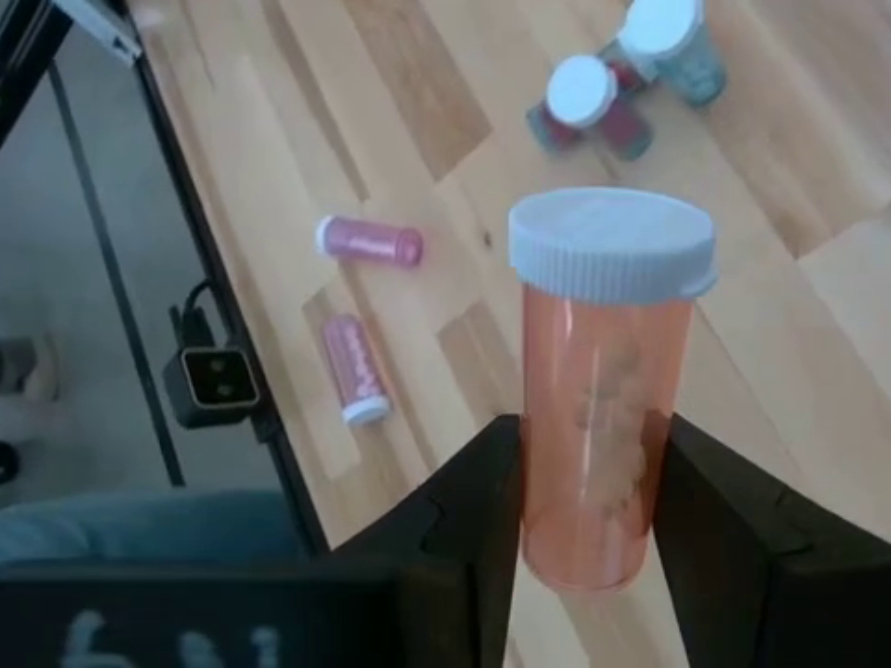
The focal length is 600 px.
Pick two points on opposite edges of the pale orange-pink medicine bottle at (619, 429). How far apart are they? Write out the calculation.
True size ~ 6.3 cm
Opposite edges: (609, 188), (626, 583)
Size in the image = sqrt((626 - 609)**2 + (583 - 188)**2) = 395 px
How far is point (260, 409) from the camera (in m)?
0.41
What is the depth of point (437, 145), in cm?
34.7
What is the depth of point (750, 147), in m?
0.26
